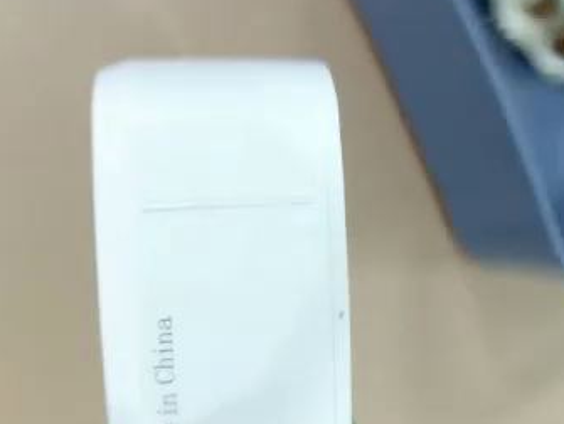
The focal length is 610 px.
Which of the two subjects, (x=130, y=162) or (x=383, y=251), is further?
(x=383, y=251)

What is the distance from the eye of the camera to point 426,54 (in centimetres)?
27.0

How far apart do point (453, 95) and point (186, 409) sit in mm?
204

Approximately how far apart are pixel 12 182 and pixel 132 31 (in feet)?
0.310

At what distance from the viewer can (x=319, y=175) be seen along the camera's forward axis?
11.4 centimetres

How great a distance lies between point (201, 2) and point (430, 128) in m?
0.131

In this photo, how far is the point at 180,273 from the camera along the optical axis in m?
0.108

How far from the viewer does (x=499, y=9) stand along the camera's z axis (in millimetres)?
316

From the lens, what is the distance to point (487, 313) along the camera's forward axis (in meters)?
0.330

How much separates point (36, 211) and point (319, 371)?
0.674 ft

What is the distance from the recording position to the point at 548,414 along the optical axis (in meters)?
0.338

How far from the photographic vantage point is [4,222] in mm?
268

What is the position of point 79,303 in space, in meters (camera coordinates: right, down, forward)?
(-0.095, 0.042, 0.274)

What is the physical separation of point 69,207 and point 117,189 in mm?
182

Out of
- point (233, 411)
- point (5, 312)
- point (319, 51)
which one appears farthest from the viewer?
point (319, 51)

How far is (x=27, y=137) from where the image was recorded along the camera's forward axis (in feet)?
0.898

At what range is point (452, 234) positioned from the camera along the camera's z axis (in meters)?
0.326

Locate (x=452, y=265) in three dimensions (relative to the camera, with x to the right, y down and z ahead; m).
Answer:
(0.093, 0.027, 0.325)

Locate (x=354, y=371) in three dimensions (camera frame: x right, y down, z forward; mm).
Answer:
(38, 81, 307)

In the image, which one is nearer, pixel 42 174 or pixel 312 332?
pixel 312 332

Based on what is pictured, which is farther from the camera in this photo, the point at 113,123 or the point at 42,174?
the point at 42,174

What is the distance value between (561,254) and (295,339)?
0.168 metres

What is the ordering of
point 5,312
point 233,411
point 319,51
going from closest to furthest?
point 233,411 < point 5,312 < point 319,51
